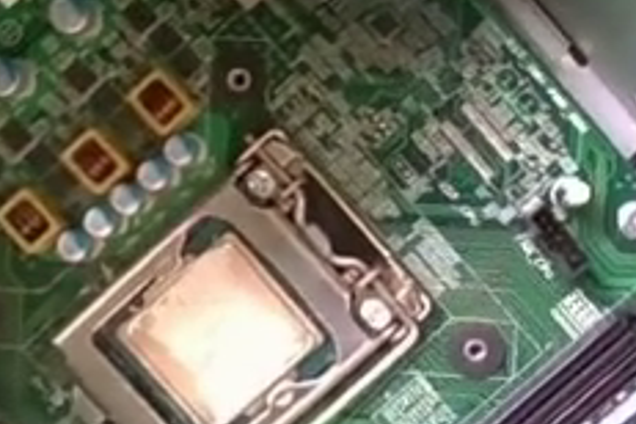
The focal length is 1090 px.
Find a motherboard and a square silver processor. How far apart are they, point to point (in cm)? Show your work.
Motherboard: at (111, 287), depth: about 22.6 cm
Square silver processor: at (271, 309), depth: about 22.4 cm
Difference across the image: about 3.4 cm
Depth difference = 22.6 - 22.4 = 0.2 cm
Straight-line distance = sqrt(difference across the image^2 + depth difference^2) = sqrt(3.4^2 + 0.2^2) = 3.4 cm
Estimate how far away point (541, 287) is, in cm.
23.0
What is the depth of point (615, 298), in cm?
23.0
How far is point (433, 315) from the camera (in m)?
0.230
